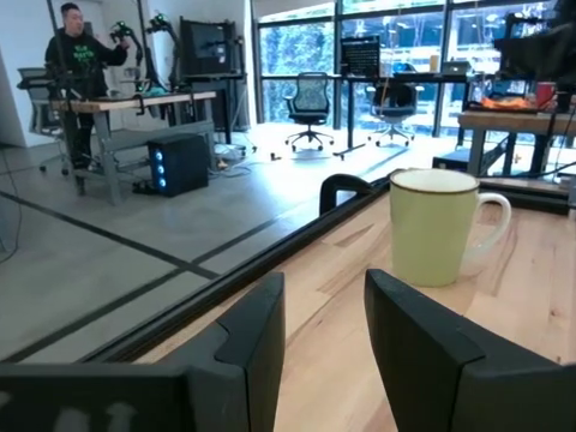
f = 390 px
- How far is point (385, 19) located from point (75, 60)?
A: 9.36 meters
B: 5.66 meters
C: 15.48 meters
D: 3.42 meters
- D
- How far does point (509, 351) lie from the point of view of this shot?
A: 0.17 meters
B: 0.04 meters
C: 0.06 meters
D: 0.10 meters
- C
- What's the 3D distance point (37, 117) to point (444, 165)?
A: 2.33 meters
B: 4.10 meters
- B
- checking depth order, point (444, 165) or point (174, 207) nearer the camera?
A: point (444, 165)
B: point (174, 207)
- A
- Pick the nearer of point (456, 233) and point (37, 117).
A: point (456, 233)
B: point (37, 117)
- A
- Point (75, 60) and point (385, 19): which of them is farther from the lens?
A: point (385, 19)
B: point (75, 60)
- A
- Report the point-to-point distance between point (509, 351) and point (174, 207).
A: 1.66 meters
B: 3.27 meters
- B
